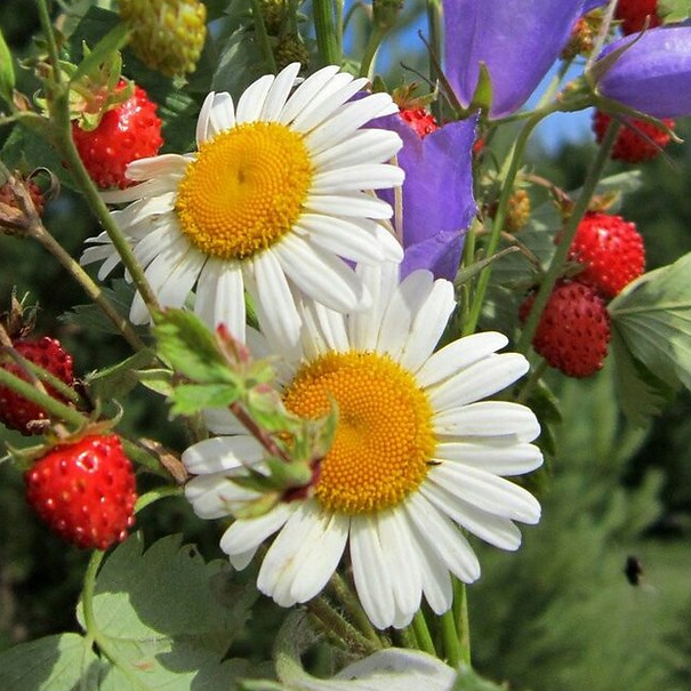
Q1. What's nearer the camera in this picture, the spot at (685, 354) or the red wild strawberry seen at (85, 491)?
A1. the red wild strawberry seen at (85, 491)

Q2. Compute the depth of the spot at (484, 472) in camera coordinates.
A2. roughly 16.5cm

Q3. From the viewpoint of this shot, is the spot at (276, 200) under 20cm away? True or false?
A3. true

Q4. Checking: how far is the red wild strawberry seen at (85, 491) from the spot at (276, 200)?
A4. roughly 3.3cm

Q5. What is the depth value of the spot at (676, 54)?
A5. roughly 17.8cm

